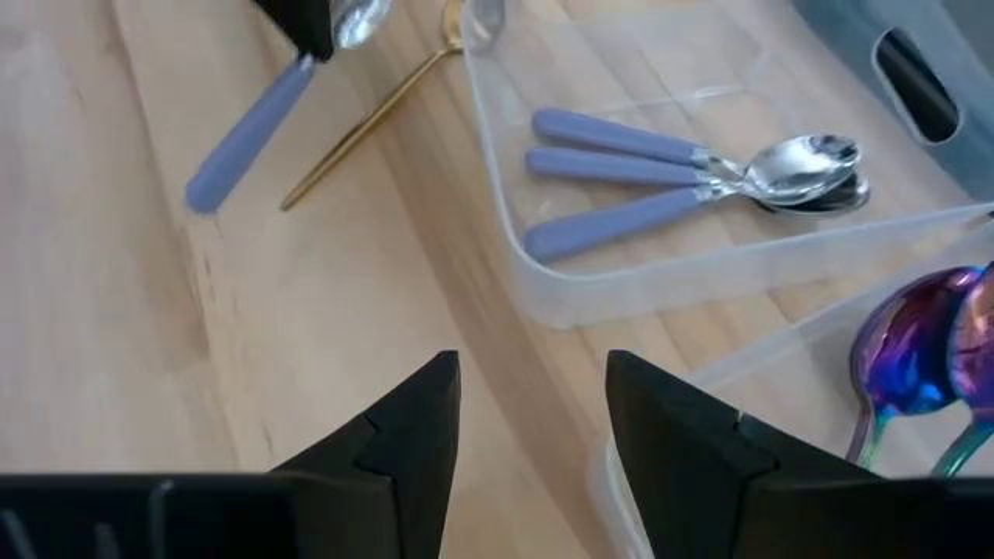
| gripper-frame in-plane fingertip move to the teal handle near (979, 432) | right: 0.164 m and down: 0.058 m |
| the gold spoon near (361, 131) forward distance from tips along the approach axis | 0.190 m |
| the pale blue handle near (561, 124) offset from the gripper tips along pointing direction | 0.182 m |
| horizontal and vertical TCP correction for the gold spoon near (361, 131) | left: 0.084 m and up: 0.037 m |
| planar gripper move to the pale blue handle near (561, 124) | right: 0.025 m and up: 0.040 m |
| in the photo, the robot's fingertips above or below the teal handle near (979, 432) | above |
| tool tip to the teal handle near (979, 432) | 0.182 m |
